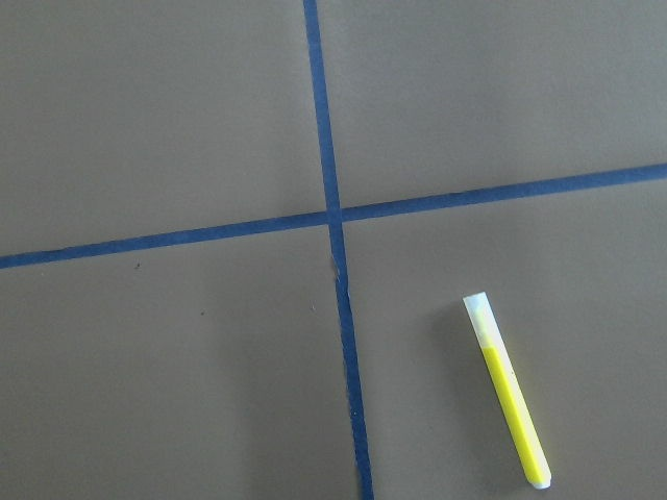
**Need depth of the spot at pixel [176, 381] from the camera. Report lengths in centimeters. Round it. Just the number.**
37

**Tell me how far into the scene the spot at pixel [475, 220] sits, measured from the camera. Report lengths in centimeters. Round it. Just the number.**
34

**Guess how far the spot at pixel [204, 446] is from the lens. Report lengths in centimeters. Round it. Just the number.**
36

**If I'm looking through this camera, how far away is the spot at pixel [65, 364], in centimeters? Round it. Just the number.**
38

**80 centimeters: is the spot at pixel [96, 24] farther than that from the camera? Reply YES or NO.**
NO.

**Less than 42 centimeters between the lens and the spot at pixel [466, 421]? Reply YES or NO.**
YES.

